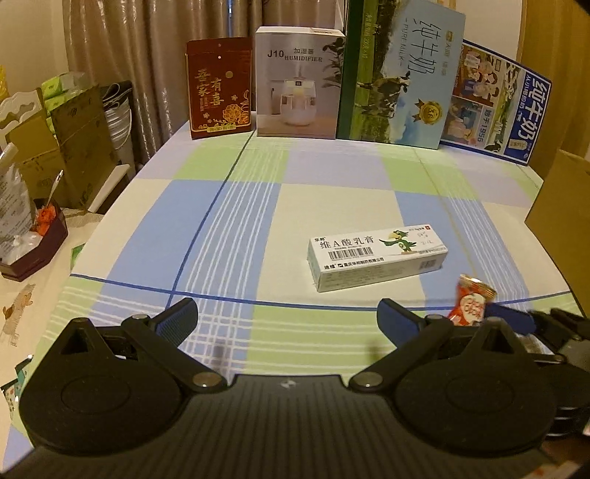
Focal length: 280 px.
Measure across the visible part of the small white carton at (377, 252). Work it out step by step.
Real span ≈ 4.5 cm
Endpoints: (374, 230), (381, 281)
Span in the image = √((381 − 374)² + (281 − 230)²) = 51 px
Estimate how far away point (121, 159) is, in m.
1.164
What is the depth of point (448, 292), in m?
0.220
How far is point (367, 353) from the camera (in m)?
0.183
